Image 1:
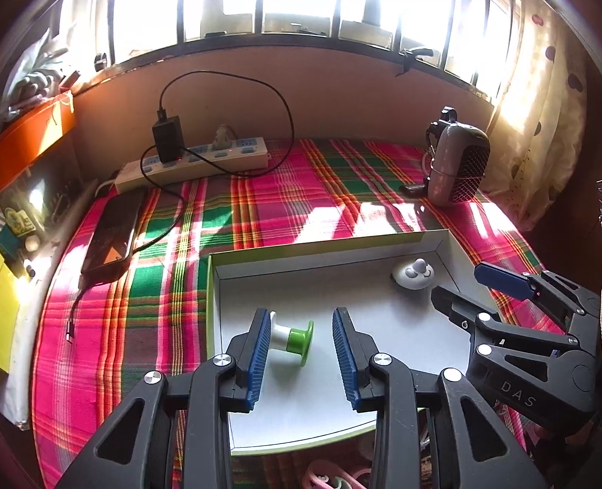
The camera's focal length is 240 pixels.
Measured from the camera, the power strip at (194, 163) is 0.31 metres away.
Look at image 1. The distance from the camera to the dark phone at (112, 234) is 0.22 metres.
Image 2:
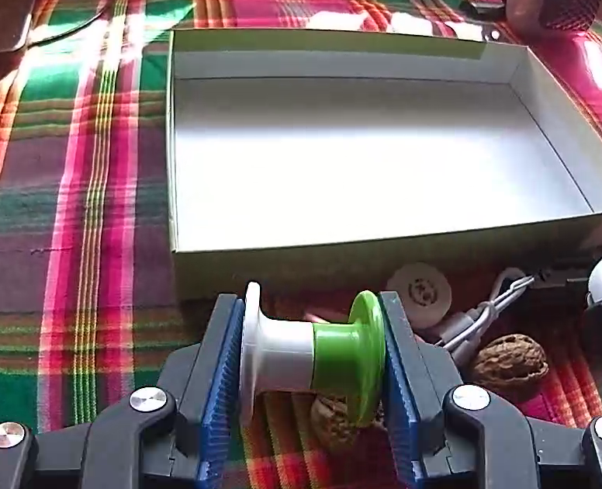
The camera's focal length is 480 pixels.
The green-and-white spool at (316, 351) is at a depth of 0.10 metres.
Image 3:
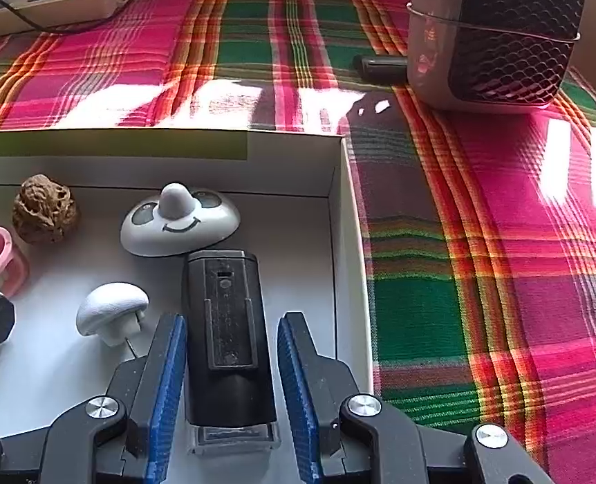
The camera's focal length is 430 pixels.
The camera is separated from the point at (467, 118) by 0.24 metres.
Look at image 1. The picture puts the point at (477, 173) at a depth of 0.27 metres.
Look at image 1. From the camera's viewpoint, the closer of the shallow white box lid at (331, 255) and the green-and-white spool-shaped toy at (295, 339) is the green-and-white spool-shaped toy.
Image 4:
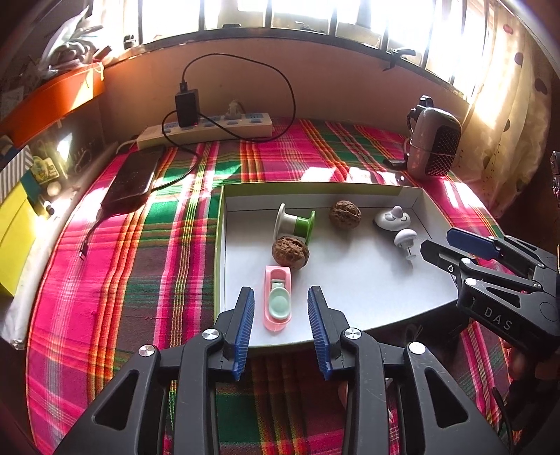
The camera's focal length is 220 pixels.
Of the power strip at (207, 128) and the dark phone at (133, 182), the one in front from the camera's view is the dark phone.
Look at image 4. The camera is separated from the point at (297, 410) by 0.11 metres.
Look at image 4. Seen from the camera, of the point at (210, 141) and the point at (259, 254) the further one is the point at (210, 141).
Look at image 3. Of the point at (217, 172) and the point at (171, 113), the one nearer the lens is the point at (217, 172).
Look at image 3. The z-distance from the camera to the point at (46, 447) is 0.06 metres.
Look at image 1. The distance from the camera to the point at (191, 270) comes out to 0.21 metres.
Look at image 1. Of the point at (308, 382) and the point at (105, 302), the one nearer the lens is the point at (308, 382).
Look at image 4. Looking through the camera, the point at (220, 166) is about 0.28 metres away.
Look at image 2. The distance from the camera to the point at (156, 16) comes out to 0.30 metres.
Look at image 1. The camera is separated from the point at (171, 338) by 0.16 metres.
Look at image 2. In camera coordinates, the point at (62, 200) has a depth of 0.21 metres.
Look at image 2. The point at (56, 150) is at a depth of 0.22 metres.
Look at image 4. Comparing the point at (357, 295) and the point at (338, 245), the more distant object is the point at (338, 245).
